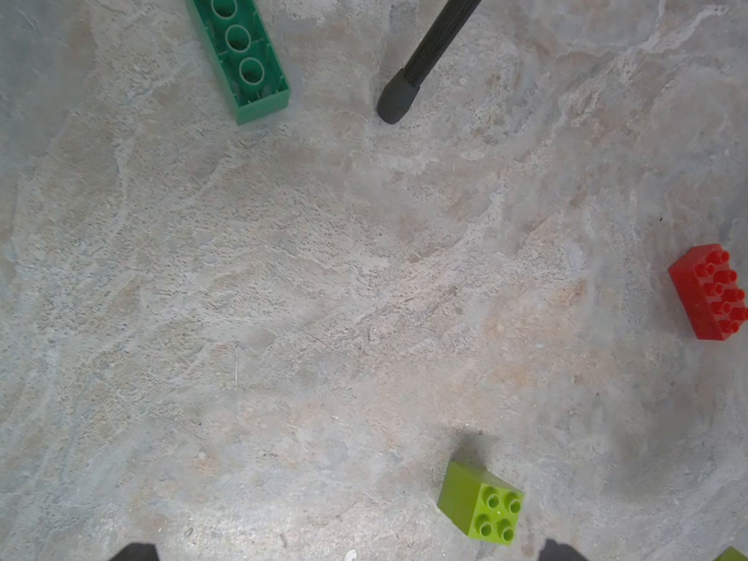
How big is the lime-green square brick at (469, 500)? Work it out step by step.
Physical span: about 4.7 cm
Edges: (440, 493), (518, 514)
Span in the image = sqrt((518 - 440)^2 + (514 - 493)^2) = 81 px
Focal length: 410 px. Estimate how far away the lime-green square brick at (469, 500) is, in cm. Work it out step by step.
Depth = focal length * physical span / span in the image = 410 * 4.7 / 81 = 23.8 cm
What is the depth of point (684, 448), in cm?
32.5
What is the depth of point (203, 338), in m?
0.227
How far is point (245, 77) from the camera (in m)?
0.214
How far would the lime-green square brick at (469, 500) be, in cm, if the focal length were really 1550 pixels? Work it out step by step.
Depth = focal length * physical span / span in the image = 1550 * 4.7 / 81 = 89.9 cm
